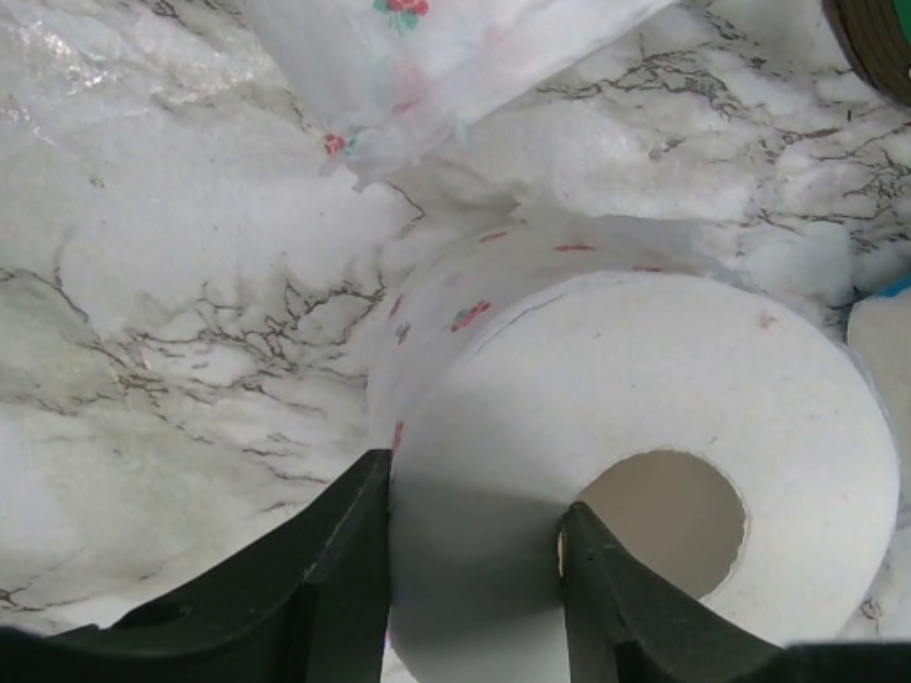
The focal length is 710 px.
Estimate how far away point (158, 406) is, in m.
0.23
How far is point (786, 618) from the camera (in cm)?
15.4
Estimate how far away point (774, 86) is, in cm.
22.7
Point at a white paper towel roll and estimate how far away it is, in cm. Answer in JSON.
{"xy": [546, 366], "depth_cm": 12.5}
